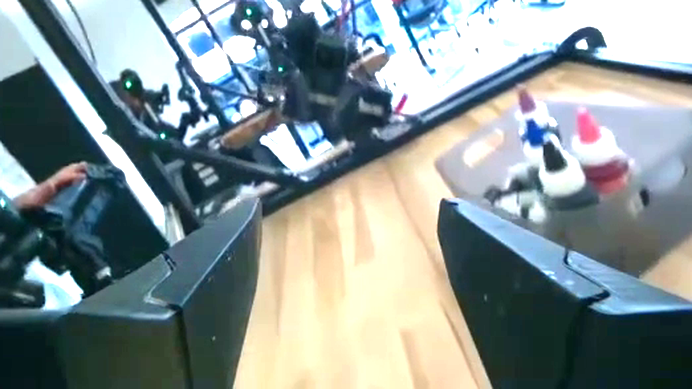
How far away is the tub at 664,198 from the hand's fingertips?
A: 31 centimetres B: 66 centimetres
A
